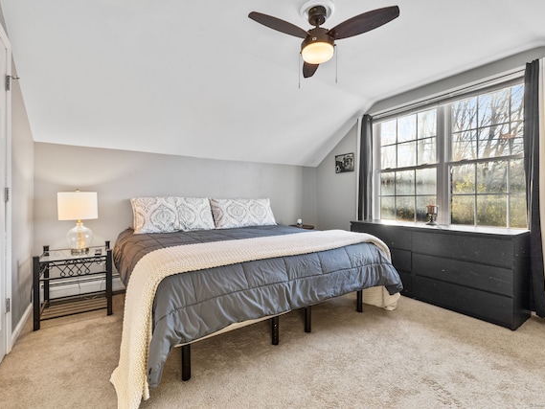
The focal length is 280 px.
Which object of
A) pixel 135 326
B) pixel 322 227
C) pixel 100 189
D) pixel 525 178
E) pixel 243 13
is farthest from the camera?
pixel 322 227

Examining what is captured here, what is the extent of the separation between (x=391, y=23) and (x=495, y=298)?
7.82ft

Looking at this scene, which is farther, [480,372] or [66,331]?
[66,331]

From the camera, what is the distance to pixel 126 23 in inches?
80.5

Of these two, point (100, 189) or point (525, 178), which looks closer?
point (525, 178)

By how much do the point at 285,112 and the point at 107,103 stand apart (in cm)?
194

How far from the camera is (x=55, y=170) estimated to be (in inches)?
116

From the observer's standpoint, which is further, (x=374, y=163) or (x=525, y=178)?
(x=374, y=163)

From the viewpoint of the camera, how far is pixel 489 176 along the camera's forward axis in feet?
9.37

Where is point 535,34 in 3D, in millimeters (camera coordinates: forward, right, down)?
(2263, 2144, -1382)

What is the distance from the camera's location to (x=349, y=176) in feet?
13.9

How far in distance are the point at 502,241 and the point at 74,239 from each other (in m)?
3.89

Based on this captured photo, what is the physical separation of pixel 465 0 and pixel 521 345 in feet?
8.01

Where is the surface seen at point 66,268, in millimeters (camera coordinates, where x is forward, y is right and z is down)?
(2950, -2183, 679)

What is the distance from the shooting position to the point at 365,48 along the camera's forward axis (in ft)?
8.02

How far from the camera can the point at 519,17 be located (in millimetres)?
2044

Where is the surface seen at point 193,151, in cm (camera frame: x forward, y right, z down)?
(367, -105, -70)

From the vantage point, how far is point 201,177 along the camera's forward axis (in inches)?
151

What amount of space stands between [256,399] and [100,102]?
2.85 m

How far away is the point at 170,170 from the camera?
3.58 meters

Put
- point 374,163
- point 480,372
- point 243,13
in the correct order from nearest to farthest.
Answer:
point 480,372
point 243,13
point 374,163

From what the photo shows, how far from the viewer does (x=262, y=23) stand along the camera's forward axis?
1.77 meters

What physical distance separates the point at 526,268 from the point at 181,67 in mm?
3516
